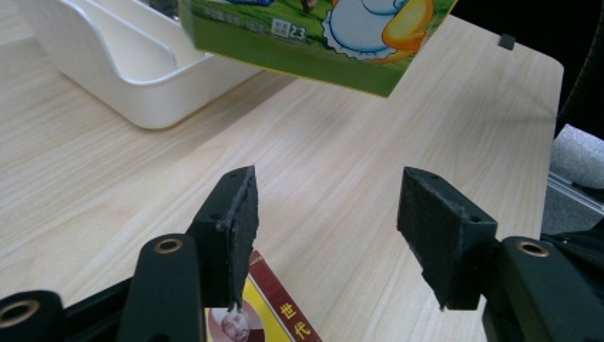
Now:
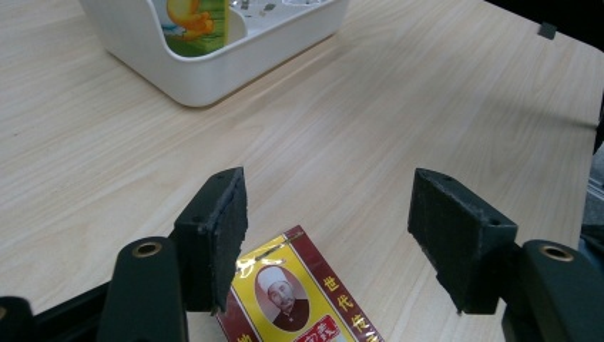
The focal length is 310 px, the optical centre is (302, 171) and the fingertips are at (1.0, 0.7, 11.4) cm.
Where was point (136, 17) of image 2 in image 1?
[84, 41]
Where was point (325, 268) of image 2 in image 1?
[282, 295]
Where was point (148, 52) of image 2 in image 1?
[102, 74]
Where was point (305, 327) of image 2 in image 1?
out of view
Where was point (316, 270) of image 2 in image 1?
[274, 297]
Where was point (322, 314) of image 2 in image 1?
out of view
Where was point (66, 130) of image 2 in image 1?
[13, 158]
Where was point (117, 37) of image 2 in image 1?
[71, 59]
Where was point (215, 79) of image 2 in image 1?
[174, 100]
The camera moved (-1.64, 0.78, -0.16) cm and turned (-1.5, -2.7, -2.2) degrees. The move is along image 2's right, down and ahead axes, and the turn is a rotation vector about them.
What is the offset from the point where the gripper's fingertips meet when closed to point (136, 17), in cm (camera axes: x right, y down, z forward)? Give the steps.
Same point in image 1: (84, 41)
Lens distortion: small
Without the rotation = (84, 41) rotated by (1.5, 2.7, 2.2) degrees = (108, 28)
Shift in x = 108 - 136 = -28 px
Pixels from centre = 108 - 302 = -194 px
Depth = (focal length * move right - pixels from centre * move ahead) / shift = (310 * (-1.64) - (-194) * (-0.16)) / (-28) = (-508.4 - 31.04) / (-28) = -539.44 / (-28) = 19.3 cm
Right of the camera = (x - centre x) * depth / focal length = (136 - 302) * 19.3 / 310 = -10.3 cm
Down from the camera = (y - centre y) * depth / focal length = (17 - 171) * 19.3 / 310 = -9.6 cm
From the fingertips = (right, down, depth) - fingertips = (-10.3, -9.6, 19.3) - (1.0, 0.7, 11.4) = (-11.3, -10.3, 7.9) cm
Between the fingers? no
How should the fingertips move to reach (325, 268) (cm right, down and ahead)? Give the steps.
Same point in image 1: (282, 295)
Lens distortion: small
Without the rotation = (282, 295) rotated by (1.5, 2.7, 2.2) degrees = (292, 285)
Shift in x = 292 - 325 = -33 px
Pixels from centre = 292 - 302 = -10 px
Depth = (focal length * move right - pixels from centre * move ahead) / shift = (310 * (-1.64) - (-10) * (-0.16)) / (-33) = (-508.4 - 1.6) / (-33) = -510 / (-33) = 15.5 cm
Right of the camera = (x - centre x) * depth / focal length = (325 - 302) * 15.5 / 310 = 1.1 cm
Down from the camera = (y - centre y) * depth / focal length = (268 - 171) * 15.5 / 310 = 4.8 cm
From the fingertips = (right, down, depth) - fingertips = (1.1, 4.8, 15.5) - (1.0, 0.7, 11.4) = (0.1, 4.1, 4.1) cm
Between the fingers? no
